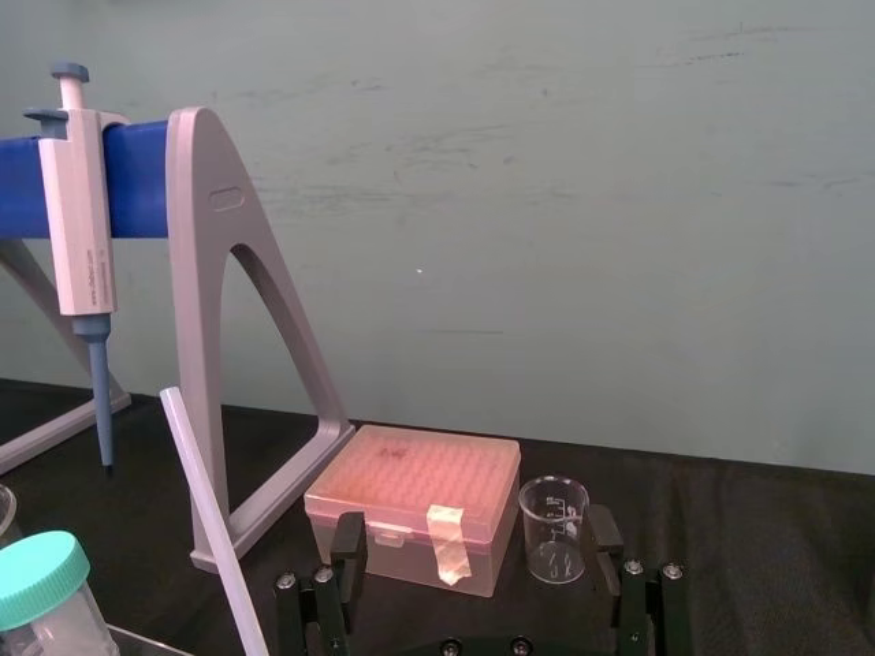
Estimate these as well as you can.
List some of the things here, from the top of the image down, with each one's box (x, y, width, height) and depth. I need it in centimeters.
pipette: [26, 63, 103, 413], 30.4 cm
pipette stand: [165, 108, 189, 450], 31.1 cm
pipette stand: [0, 239, 131, 235], 46.2 cm
pink pipette tip box: [305, 425, 215, 172], 29.7 cm
clear plastic cup: [520, 476, 69, 108], 32.2 cm
clear plastic cup: [0, 485, 22, 63], 22.1 cm

